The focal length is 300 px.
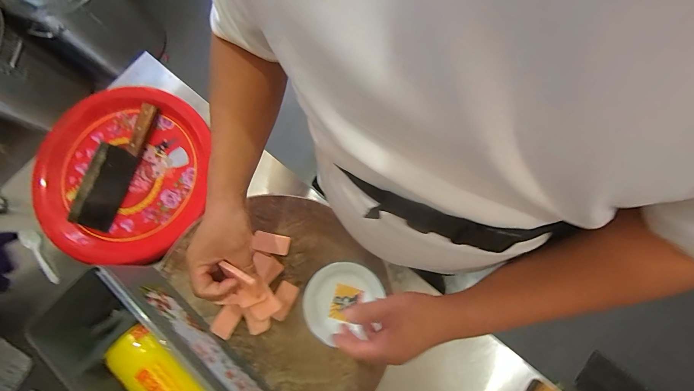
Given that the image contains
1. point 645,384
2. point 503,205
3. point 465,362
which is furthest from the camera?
point 645,384

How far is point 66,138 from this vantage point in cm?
64.5

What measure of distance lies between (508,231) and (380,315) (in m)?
0.177

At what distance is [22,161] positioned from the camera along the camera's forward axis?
1.529 m

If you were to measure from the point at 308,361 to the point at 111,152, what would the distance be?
23.54 inches

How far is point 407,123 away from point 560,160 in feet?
0.329

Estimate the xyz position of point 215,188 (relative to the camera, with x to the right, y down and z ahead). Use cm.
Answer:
(-17.2, -0.9, 39.5)

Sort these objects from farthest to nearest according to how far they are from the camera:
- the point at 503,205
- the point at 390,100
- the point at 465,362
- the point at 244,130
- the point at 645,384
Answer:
the point at 645,384
the point at 465,362
the point at 244,130
the point at 503,205
the point at 390,100

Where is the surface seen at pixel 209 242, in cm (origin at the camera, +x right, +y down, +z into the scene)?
(-17.3, 5.9, 38.0)

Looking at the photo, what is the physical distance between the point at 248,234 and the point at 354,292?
0.218 m

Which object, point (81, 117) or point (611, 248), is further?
point (81, 117)

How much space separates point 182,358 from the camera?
0.409 m

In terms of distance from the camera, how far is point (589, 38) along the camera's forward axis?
0.143 meters

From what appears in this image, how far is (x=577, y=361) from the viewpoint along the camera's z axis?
1.317m

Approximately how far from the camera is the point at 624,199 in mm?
210

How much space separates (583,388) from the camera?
1254mm

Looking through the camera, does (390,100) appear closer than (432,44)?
No

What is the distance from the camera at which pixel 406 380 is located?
0.631 m

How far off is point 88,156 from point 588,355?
74.70 inches

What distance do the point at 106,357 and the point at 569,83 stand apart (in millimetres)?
574

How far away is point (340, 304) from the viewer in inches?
20.36

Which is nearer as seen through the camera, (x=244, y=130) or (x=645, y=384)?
(x=244, y=130)

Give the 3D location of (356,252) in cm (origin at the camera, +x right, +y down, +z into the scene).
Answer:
(1.7, 10.1, 53.4)
